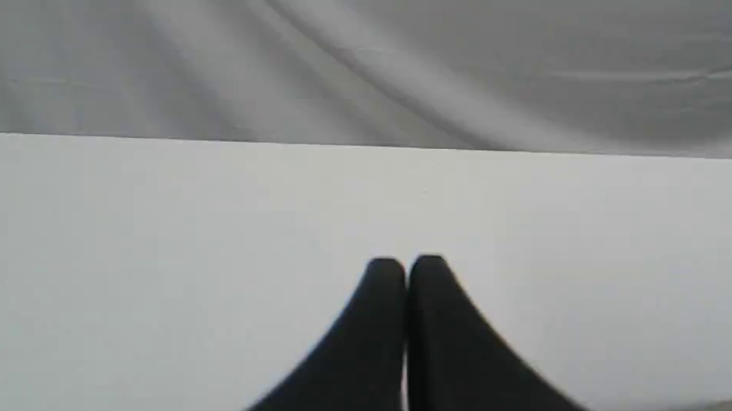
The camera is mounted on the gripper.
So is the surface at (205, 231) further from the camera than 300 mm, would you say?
Yes
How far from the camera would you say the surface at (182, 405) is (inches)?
Around 16.2 in
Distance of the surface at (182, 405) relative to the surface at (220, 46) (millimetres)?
Around 946 mm
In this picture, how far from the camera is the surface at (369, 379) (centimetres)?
Around 7.9 cm
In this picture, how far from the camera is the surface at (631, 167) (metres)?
Around 0.686 m
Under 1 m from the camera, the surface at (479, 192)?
Yes
